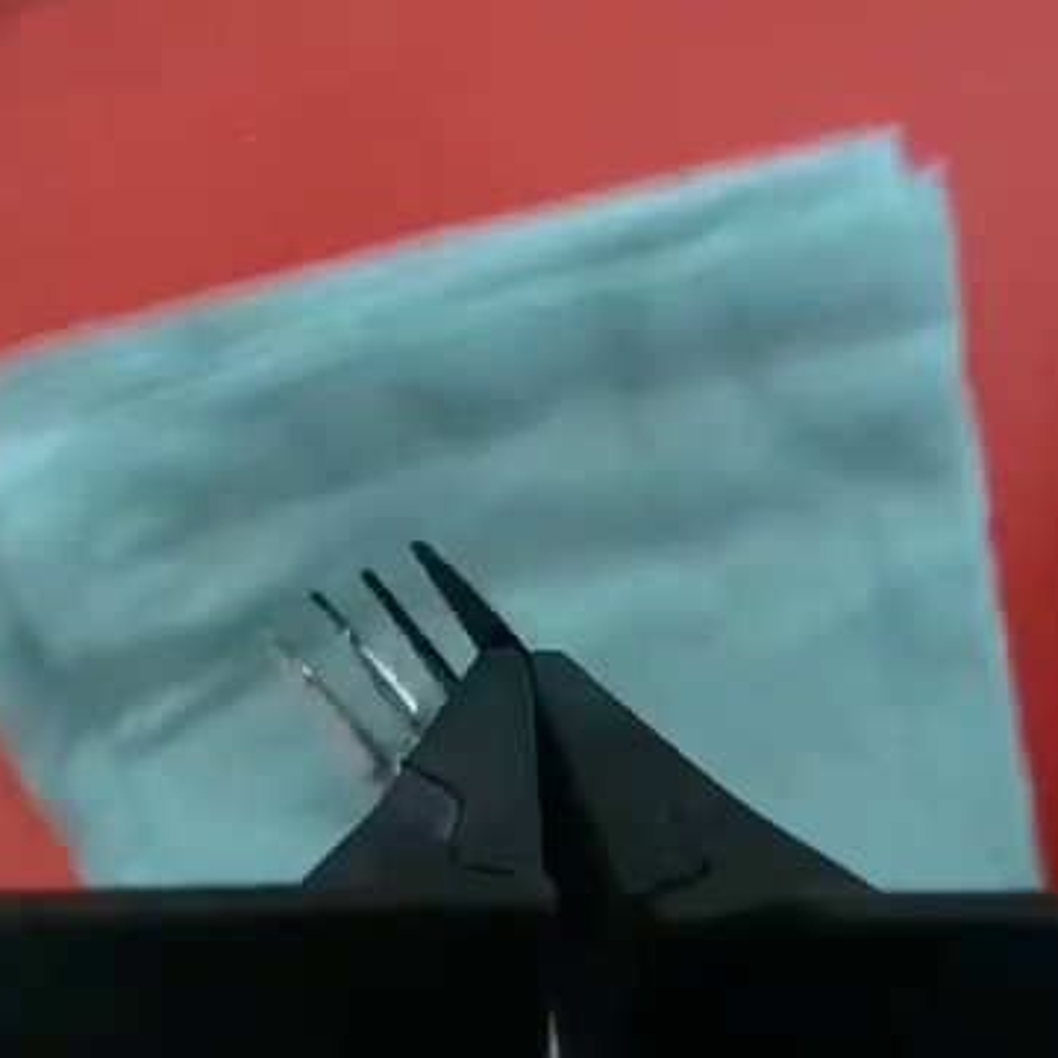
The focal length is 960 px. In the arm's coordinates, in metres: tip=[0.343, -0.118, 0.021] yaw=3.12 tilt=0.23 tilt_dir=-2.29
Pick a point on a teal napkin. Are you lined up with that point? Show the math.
Teal napkin: at (615, 392)
Spot straight below the gripper: (505, 655)
Gap right in the picture ≈ 0.010 m
Gap up in the picture ≈ 0.035 m
Picture right, in the arm's axes = (cos(yaw), sin(yaw)) = (cos(3.12), sin(3.12)) = (-1.000, 0.022)
Picture up, in the arm's axes = (-sin(yaw), cos(yaw)) = (-0.022, -1.000)
Move = gap right * picture right + gap up * picture up = 0.010 * (-1.000, 0.022) + 0.035 * (-0.022, -1.000) = (-0.011, -0.035) m
New position = tip + move = (0.343, -0.118) + (-0.011, -0.035) = (0.332, -0.153) m
Distance to move = sqrt((-0.011)^2 + (-0.035)^2) = 0.037 m
Lined up (within 0.02 m)? 0.037 >= 0.02, so no
